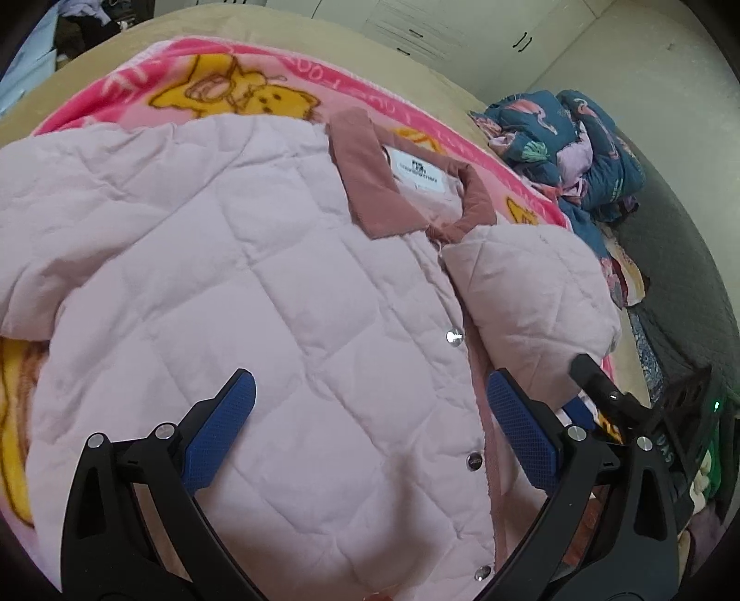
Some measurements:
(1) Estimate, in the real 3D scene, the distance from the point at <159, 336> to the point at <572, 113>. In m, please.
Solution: Roughly 1.466m
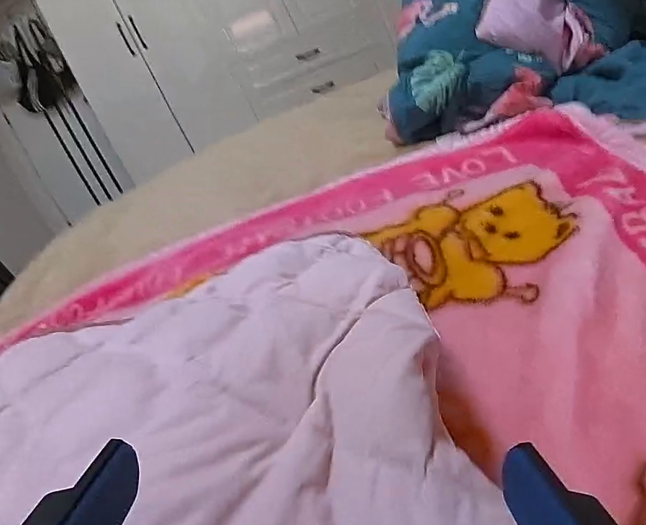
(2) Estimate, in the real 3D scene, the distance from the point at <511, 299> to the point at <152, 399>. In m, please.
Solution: Roughly 0.242m
